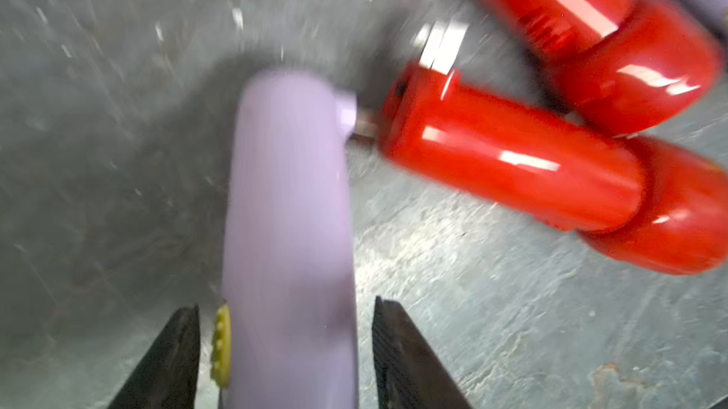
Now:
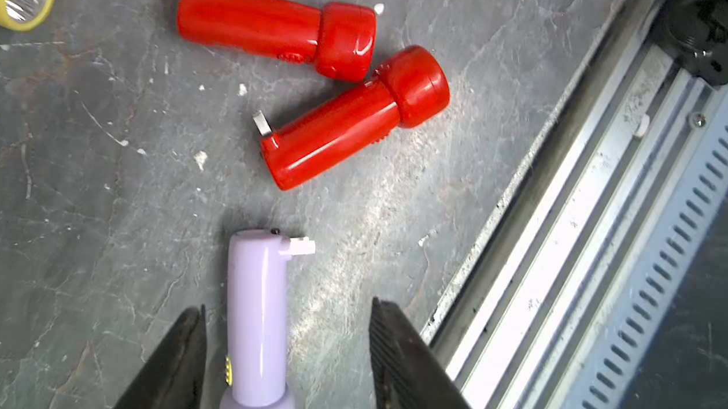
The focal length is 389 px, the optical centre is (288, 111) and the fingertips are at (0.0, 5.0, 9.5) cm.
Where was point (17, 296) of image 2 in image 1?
out of view
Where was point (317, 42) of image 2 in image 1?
[607, 34]
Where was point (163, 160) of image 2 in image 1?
[260, 54]
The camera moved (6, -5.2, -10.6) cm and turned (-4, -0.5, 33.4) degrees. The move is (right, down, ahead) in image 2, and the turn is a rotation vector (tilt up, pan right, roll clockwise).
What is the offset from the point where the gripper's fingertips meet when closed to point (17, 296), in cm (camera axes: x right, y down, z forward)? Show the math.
Match in image 1: out of view, so can't triangulate
Depth: about 24.1 cm
Right of the camera: about -16.8 cm
Down from the camera: about 10.7 cm
Offset = (right, down, depth) - fingertips = (-16.8, 10.7, 24.1) - (0.0, 5.0, 9.5) = (-16.8, 5.7, 14.6) cm
Between the fingers? no
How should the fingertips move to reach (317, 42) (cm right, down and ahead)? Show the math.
Match in image 1: (607, 34)
Lens distortion: small
With the camera's turn undone = (607, 34) rotated by (4, 0.5, -33.4) degrees = (516, -166)
Shift in y = -166 - 42 = -208 px
Pixels from centre = -166 - 111 = -277 px
Depth = (focal length * move down - pixels from centre * move ahead) / shift = (389 * (-5.2) - (-277) * (-10.6)) / (-208) = (-2022.8 - 2936.2) / (-208) = -4959 / (-208) = 23.8 cm
Right of the camera: about 1.8 cm
Down from the camera: about -4.0 cm
Offset = (right, down, depth) - fingertips = (1.8, -4.0, 23.8) - (0.0, 5.0, 9.5) = (1.8, -9.0, 14.3) cm
Between the fingers? no
